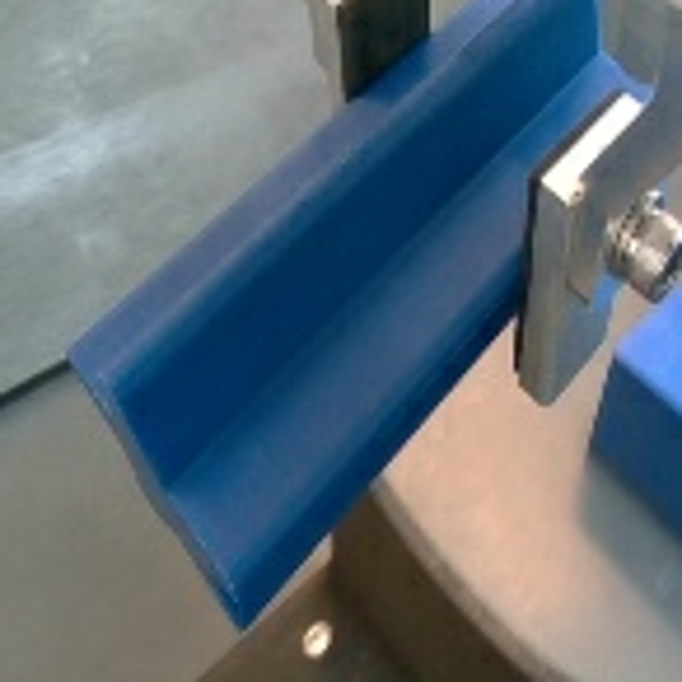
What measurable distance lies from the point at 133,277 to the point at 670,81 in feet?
1.055

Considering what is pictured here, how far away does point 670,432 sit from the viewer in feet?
0.984

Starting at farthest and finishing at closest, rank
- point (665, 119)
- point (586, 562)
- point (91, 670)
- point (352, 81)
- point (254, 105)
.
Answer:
1. point (254, 105)
2. point (586, 562)
3. point (91, 670)
4. point (352, 81)
5. point (665, 119)

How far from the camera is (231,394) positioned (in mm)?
120

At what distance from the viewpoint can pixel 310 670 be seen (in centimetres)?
27.3

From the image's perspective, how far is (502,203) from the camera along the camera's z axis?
0.443 ft

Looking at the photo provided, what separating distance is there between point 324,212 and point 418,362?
24 millimetres

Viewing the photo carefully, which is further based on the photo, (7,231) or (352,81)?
(7,231)

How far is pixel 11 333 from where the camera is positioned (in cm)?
36.3

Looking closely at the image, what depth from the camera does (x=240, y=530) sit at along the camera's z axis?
0.361ft

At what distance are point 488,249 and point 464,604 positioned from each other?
0.424 feet

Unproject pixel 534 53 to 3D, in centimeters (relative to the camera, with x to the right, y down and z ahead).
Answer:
(3.9, -4.3, 14.4)

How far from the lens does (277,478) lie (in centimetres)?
11.3

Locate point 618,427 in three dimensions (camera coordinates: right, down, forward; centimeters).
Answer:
(12.9, 3.0, 32.4)

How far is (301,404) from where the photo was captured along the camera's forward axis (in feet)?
0.371

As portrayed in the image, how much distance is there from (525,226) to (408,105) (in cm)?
2.7

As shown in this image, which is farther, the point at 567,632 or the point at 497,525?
the point at 497,525

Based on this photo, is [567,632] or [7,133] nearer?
[567,632]

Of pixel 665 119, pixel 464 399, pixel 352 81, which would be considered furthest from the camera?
pixel 464 399

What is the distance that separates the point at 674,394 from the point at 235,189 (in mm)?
248

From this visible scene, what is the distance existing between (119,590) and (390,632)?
0.111 meters

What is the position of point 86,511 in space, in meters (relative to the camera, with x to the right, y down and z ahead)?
(-0.109, 0.056, 0.327)

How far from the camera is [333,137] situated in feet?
0.428
